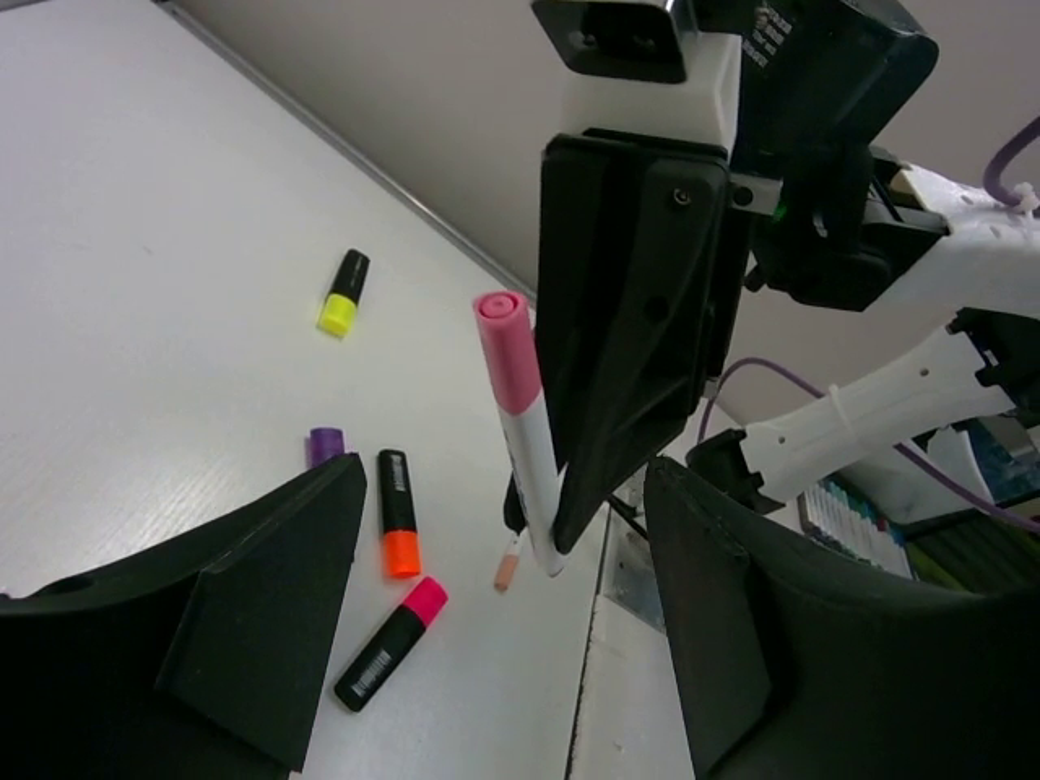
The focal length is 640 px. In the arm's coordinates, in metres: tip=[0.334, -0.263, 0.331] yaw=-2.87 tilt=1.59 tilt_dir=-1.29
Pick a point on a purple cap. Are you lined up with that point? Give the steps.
Purple cap: pixel (327, 442)
Where the gripper would land, going straight down: (191, 746)
Gap right in the image ≈ 0.029 m
Gap up in the image ≈ 0.207 m
Image right, in the arm's axes = (cos(yaw), sin(yaw)) = (cos(-2.87), sin(-2.87)) = (-0.963, -0.268)
Image up, in the arm's axes = (-sin(yaw), cos(yaw)) = (0.268, -0.963)
Move = gap right · image right + gap up · image up = 0.029 · (-0.963, -0.268) + 0.207 · (0.268, -0.963) = (0.028, -0.207) m
Goal = tip + move = (0.334, -0.263) + (0.028, -0.207) = (0.362, -0.470) m
Distance to move = √(0.028² + (-0.207)²) = 0.209 m
Lined up (within 0.02 m)? 0.209 ≥ 0.02, so no
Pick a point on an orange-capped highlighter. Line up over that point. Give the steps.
Orange-capped highlighter: pixel (402, 561)
Where the gripper would land, going straight down: (191, 746)
Gap right in the image ≈ 0.105 m
Gap up in the image ≈ 0.135 m
Image right, in the arm's axes = (cos(yaw), sin(yaw)) = (cos(-2.87), sin(-2.87)) = (-0.963, -0.268)
Image up, in the arm's axes = (-sin(yaw), cos(yaw)) = (0.268, -0.963)
Move = gap right · image right + gap up · image up = 0.105 · (-0.963, -0.268) + 0.135 · (0.268, -0.963) = (-0.065, -0.158) m
Goal = tip + move = (0.334, -0.263) + (-0.065, -0.158) = (0.269, -0.421) m
Distance to move = √((-0.065)² + (-0.158)²) = 0.171 m
Lined up before the move (within 0.02 m)? 0.171 ≥ 0.02, so no
